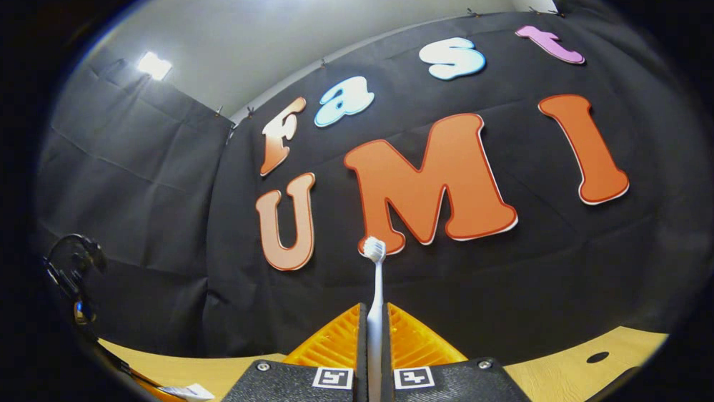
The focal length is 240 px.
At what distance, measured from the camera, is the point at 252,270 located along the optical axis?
0.696 m

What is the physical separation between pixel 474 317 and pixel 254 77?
1.806m

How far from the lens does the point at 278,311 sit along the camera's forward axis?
615 millimetres

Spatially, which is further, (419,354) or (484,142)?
(484,142)

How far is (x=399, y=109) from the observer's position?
21.54 inches

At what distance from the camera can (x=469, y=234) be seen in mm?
394

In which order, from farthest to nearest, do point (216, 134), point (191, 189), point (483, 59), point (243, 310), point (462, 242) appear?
1. point (216, 134)
2. point (191, 189)
3. point (243, 310)
4. point (483, 59)
5. point (462, 242)

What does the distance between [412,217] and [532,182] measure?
263 mm

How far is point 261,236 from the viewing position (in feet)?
2.409

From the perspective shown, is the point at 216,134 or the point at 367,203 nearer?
the point at 367,203

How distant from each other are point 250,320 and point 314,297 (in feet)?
0.975

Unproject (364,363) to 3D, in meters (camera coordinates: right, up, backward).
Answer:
(0.002, -0.074, -0.072)

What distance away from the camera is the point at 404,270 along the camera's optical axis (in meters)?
0.452

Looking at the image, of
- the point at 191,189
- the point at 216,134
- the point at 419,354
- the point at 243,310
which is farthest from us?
the point at 216,134

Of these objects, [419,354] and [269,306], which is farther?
[269,306]

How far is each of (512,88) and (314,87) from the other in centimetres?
71.3

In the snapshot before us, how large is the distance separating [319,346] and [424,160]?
452 millimetres

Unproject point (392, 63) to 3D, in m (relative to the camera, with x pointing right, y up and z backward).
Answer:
(0.110, 0.522, -0.632)

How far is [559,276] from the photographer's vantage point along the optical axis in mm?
281

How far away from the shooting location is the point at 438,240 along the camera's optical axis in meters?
0.427

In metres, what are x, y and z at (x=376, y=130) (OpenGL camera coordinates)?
(0.047, 0.204, -0.562)

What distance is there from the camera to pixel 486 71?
0.446 m

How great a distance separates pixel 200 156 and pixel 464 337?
3.856ft
